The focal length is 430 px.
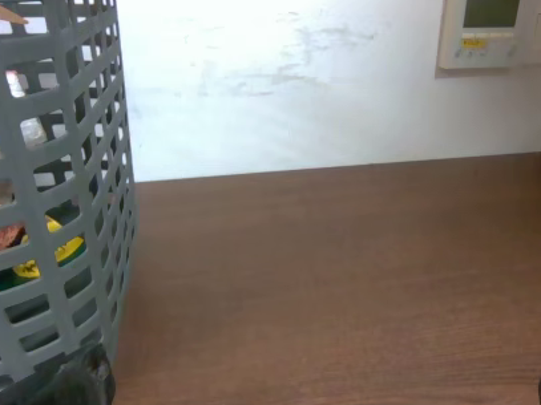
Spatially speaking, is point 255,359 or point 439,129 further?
point 439,129

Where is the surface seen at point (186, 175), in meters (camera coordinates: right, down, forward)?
(-0.115, -0.037, 0.628)

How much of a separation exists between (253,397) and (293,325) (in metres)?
0.073

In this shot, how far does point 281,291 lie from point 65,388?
0.316 meters

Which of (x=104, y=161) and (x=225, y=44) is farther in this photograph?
(x=225, y=44)

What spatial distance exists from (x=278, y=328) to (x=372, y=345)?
77 mm

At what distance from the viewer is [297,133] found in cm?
61.3

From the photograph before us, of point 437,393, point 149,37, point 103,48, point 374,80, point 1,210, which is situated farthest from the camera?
point 374,80

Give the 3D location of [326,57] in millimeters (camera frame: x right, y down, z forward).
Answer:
(75, -192, 568)

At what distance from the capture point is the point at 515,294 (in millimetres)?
366

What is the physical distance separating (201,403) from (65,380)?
9.20 inches

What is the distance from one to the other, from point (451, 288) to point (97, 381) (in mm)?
353

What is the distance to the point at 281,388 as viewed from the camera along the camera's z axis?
29.9cm

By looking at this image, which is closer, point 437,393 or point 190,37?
point 437,393

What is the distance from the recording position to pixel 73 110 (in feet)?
0.741

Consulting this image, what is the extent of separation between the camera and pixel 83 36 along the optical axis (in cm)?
25.1

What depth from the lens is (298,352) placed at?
0.327 m

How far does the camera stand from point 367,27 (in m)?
0.554

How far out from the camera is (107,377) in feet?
0.324

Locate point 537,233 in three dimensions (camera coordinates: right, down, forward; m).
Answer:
(0.304, 0.035, 0.454)

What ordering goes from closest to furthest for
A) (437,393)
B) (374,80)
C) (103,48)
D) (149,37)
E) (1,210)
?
1. (1,210)
2. (437,393)
3. (103,48)
4. (149,37)
5. (374,80)

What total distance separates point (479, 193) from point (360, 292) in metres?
0.274

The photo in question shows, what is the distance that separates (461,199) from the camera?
53.5cm
